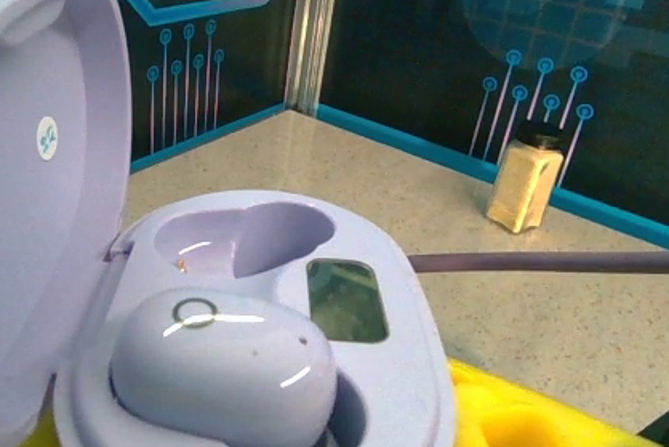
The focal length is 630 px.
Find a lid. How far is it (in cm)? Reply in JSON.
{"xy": [541, 135], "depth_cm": 58.3}
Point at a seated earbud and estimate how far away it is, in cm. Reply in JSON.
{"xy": [236, 370], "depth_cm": 5.3}
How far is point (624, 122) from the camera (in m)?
0.674
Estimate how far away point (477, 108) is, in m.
0.774
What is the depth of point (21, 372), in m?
0.066
